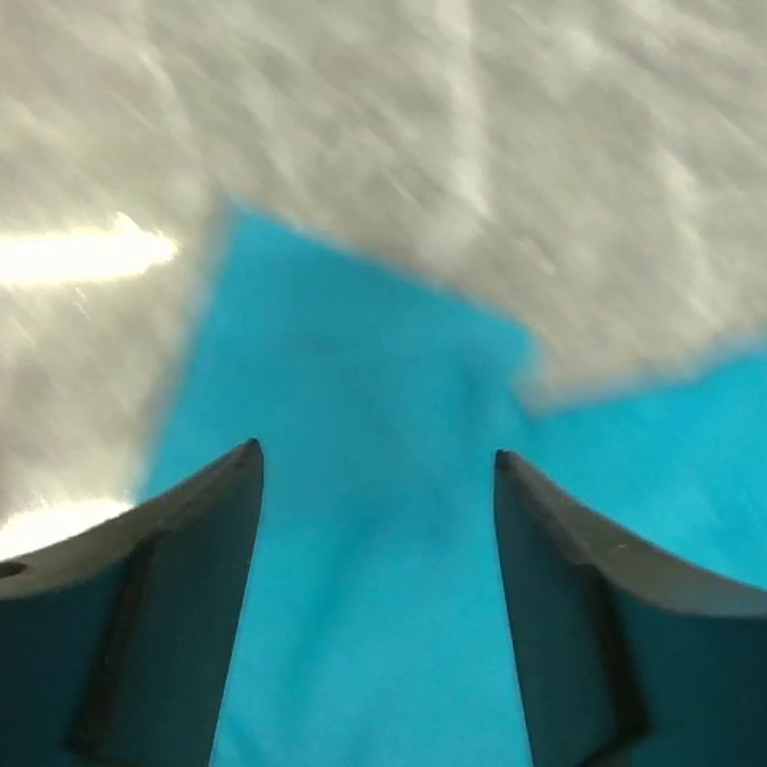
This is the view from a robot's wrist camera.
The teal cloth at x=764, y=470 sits 12.0 inches from the gripper's fingertips.
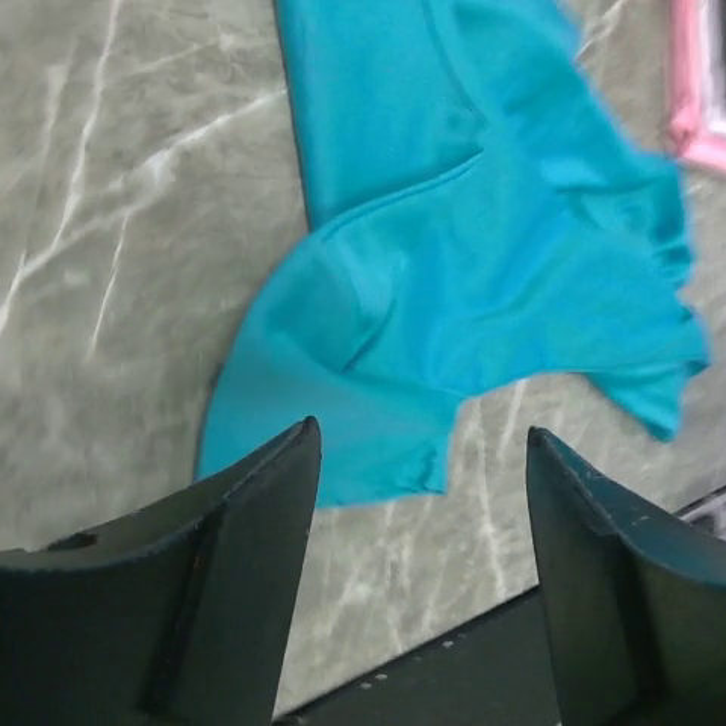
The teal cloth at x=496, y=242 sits 9.0 inches from the gripper's fingertips.
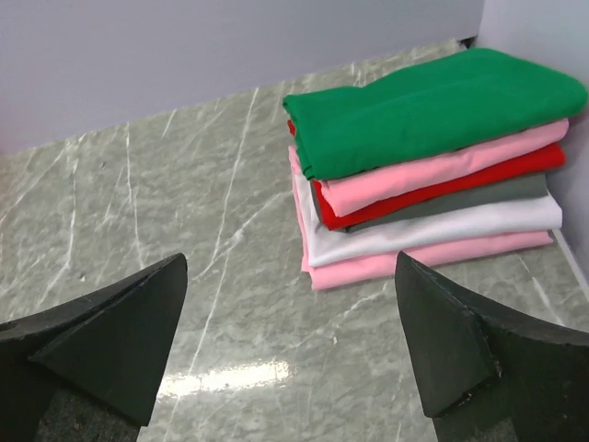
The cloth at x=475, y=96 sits 12.1 inches from the gripper's fingertips.
